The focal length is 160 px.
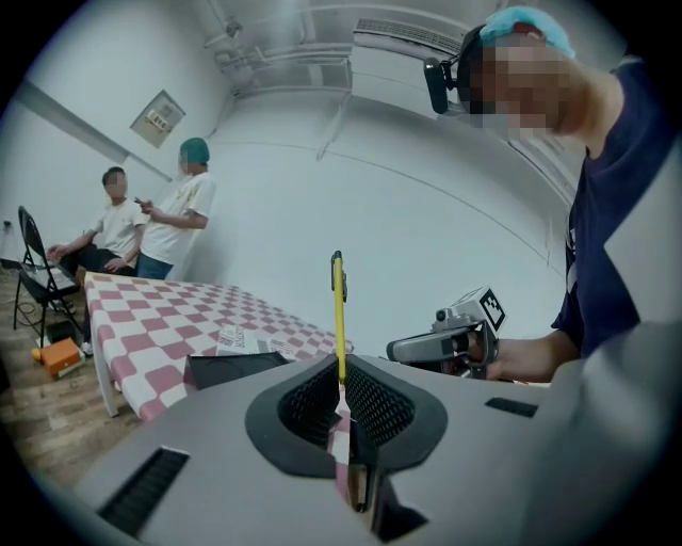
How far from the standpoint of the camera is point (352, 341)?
105.3 centimetres

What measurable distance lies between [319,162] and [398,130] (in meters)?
0.831

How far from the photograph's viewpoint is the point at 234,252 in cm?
120.2

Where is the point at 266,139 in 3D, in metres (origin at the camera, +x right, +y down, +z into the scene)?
(-0.769, -1.414, 1.311)

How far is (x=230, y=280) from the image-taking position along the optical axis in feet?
3.875

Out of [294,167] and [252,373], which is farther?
[294,167]

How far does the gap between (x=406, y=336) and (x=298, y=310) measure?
775mm

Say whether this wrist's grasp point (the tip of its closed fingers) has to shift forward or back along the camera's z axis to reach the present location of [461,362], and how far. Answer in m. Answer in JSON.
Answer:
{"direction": "forward", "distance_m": 0.068}

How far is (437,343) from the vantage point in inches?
6.41

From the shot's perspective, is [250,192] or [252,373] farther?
[250,192]

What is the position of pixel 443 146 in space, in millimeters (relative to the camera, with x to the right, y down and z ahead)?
(968, -1191, 1117)

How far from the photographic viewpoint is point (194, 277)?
122.5 cm

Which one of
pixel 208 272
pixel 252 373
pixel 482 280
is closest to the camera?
pixel 252 373

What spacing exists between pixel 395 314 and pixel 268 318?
31.91 inches

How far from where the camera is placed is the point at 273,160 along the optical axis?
126.5cm

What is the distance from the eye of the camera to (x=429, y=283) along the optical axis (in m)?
1.043

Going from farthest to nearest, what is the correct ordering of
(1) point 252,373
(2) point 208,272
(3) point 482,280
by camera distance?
(2) point 208,272
(3) point 482,280
(1) point 252,373

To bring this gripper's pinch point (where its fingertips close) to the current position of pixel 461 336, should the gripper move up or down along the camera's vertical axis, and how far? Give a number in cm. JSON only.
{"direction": "down", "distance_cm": 3.0}

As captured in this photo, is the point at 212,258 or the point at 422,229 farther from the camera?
the point at 212,258

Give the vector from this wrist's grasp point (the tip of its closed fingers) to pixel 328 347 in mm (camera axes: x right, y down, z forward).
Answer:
(-69, 338, 700)

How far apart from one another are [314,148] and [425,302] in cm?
158.0

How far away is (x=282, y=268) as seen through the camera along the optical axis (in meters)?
1.148

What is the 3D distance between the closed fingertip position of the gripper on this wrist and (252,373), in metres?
0.329

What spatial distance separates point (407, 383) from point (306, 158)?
5.321ft

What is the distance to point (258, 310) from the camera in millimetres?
892

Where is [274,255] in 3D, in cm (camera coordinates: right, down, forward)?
(-49.9, -13.8, 116.4)

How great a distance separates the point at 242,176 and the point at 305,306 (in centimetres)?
138.4
